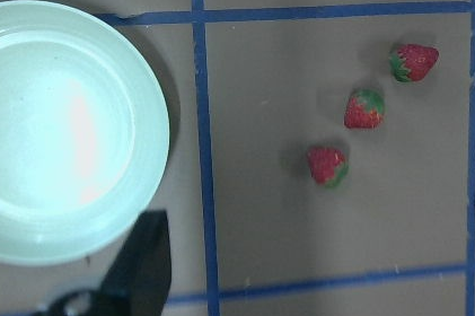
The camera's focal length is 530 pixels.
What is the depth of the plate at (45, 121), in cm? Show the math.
Actual size ≈ 19.9 cm
Edges: (44, 1), (44, 263)
Apparent size = 263 − 1 = 262 px
Depth = focal length × actual size / apparent size = 530 × 19.9 / 262 = 40.3 cm
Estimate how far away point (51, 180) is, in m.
0.418
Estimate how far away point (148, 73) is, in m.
0.401
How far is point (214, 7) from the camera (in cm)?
42.5
